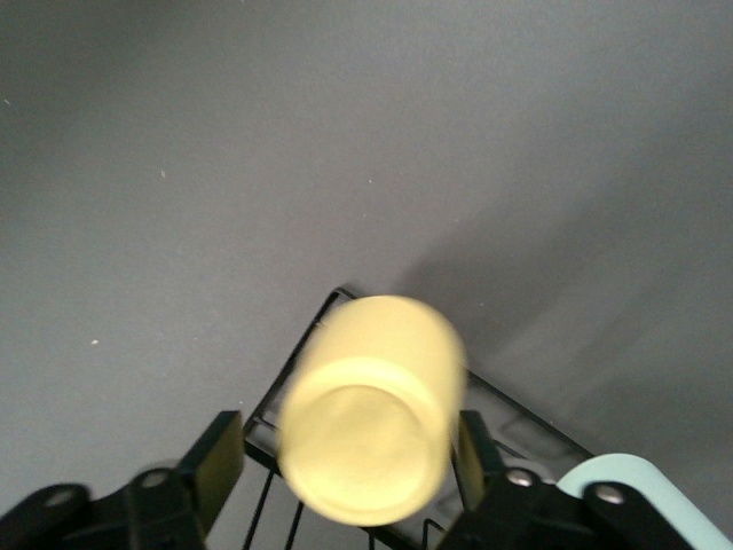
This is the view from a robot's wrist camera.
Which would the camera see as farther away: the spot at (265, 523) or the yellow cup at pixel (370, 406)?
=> It's the spot at (265, 523).
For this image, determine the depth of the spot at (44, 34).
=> It's roughly 28.3 cm from the lens.
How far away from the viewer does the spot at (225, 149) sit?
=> It's 28.6 cm away.
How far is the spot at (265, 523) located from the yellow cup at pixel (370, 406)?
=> Best guess: 23.0 cm.
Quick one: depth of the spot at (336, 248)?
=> Roughly 29.0 cm from the viewpoint.
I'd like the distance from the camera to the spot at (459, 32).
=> Somewhere near 27.0 cm.
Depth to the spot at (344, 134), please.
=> 28.1 cm or so.
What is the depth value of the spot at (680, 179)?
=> It's roughly 27.4 cm from the lens.
